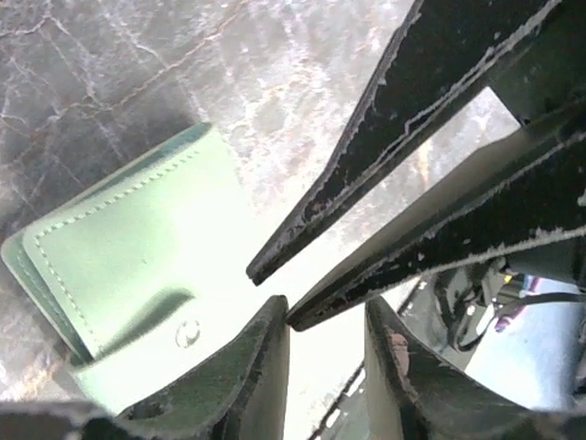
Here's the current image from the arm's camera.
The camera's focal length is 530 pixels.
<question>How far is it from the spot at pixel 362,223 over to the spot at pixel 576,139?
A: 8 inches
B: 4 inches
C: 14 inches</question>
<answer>A</answer>
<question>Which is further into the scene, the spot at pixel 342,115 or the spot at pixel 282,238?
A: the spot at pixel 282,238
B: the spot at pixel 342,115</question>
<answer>B</answer>
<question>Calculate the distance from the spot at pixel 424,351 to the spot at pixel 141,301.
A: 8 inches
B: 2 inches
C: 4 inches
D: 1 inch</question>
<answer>C</answer>
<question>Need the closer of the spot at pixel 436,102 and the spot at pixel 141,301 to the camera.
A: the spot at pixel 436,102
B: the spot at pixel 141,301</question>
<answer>A</answer>
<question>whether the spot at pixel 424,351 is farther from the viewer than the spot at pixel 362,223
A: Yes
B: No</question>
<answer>B</answer>
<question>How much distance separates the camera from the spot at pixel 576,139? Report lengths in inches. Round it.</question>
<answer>3 inches</answer>
